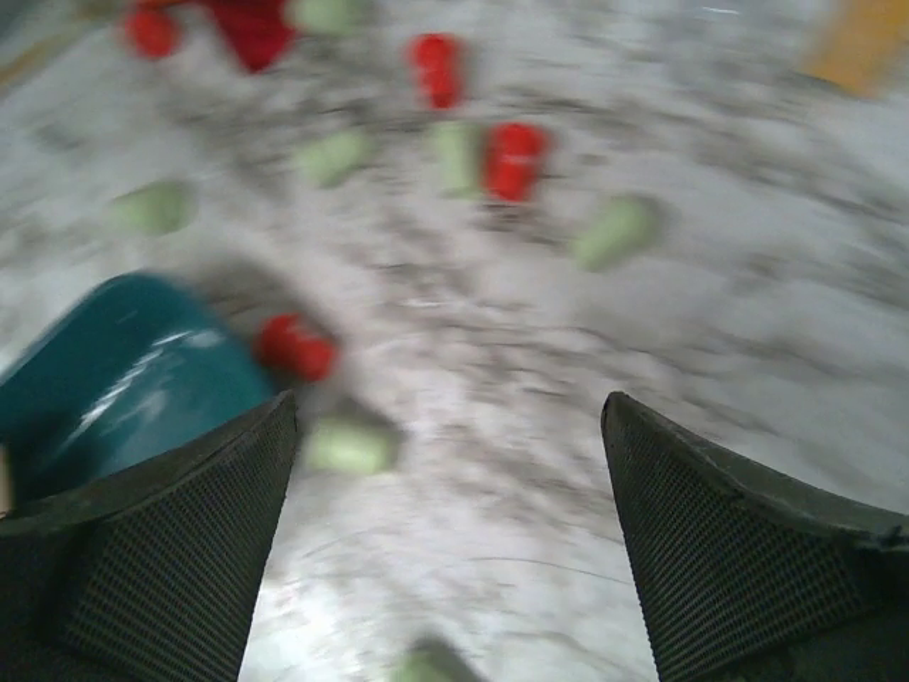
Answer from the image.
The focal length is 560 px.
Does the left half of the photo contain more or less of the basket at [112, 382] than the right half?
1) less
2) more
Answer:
2
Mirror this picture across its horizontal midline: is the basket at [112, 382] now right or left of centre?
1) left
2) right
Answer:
1
